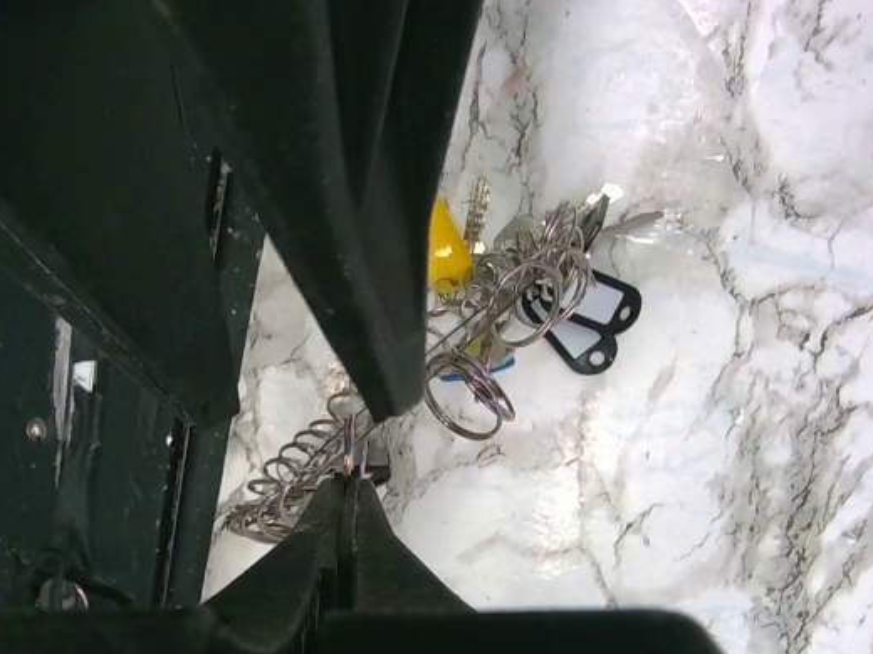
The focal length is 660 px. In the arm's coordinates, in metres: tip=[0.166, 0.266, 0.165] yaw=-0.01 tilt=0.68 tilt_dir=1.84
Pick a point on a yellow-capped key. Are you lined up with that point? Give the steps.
Yellow-capped key: at (447, 254)
Going straight down, the gripper lands at: (435, 375)
Offset right in the picture ≈ 0.006 m
Offset up in the picture ≈ 0.053 m
Picture right, in the arm's axes = (cos(yaw), sin(yaw)) = (cos(-0.01), sin(-0.01)) = (1.000, -0.010)
Picture up, in the arm's axes = (-sin(yaw), cos(yaw)) = (0.010, 1.000)
Move = offset right × picture right + offset up × picture up = 0.006 × (1.000, -0.010) + 0.053 × (0.010, 1.000) = (0.007, 0.053) m
Goal = tip + move = (0.166, 0.266) + (0.007, 0.053) = (0.173, 0.319) m
Length of the move = √(0.007² + 0.053²) = 0.053 m
Lined up (within 0.02 m)? 0.053 ≥ 0.02, so no
